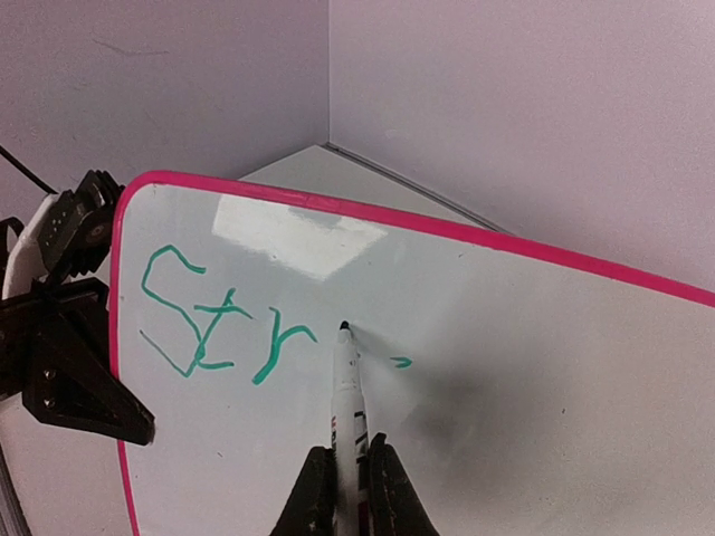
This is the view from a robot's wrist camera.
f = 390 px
(1) I want to know how far the spot at pixel [378, 240] is from the camera. Use m. Digits only.
Solution: 0.129
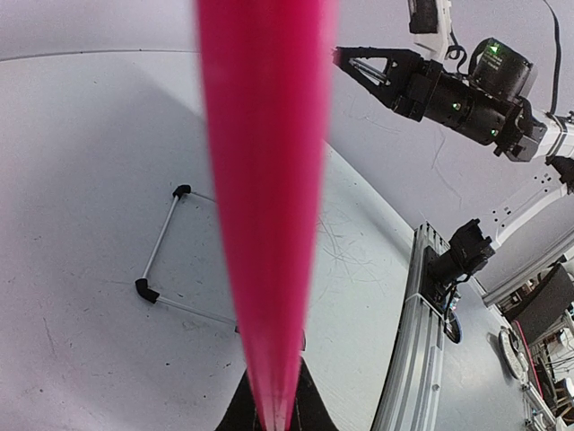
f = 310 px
(2) I want to know how far the spot at pixel [164, 241] is from the camera. Use m. Digits only.
Solution: 0.298
